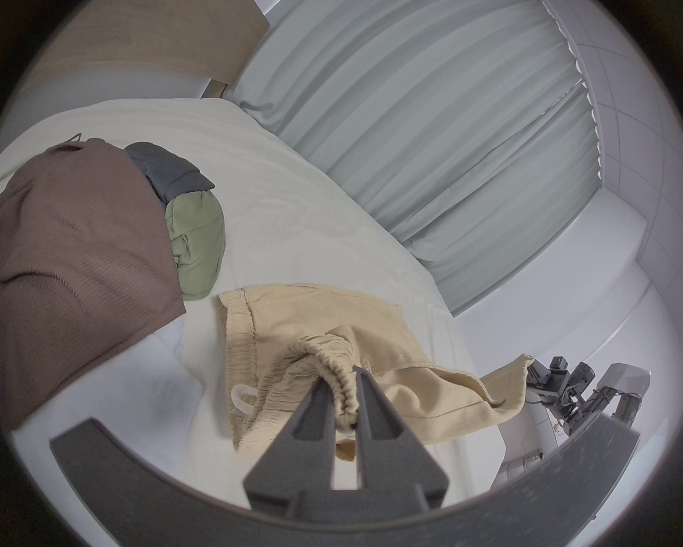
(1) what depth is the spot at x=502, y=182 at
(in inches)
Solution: 38.8 in
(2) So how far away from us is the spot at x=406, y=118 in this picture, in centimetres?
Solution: 80.2 cm
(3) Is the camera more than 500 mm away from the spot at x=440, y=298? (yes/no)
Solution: Yes
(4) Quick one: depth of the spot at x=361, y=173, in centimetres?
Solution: 102.3 cm
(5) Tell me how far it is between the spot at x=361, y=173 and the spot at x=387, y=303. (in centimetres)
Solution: 87.3 cm
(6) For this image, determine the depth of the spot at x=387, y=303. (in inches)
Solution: 19.0 in
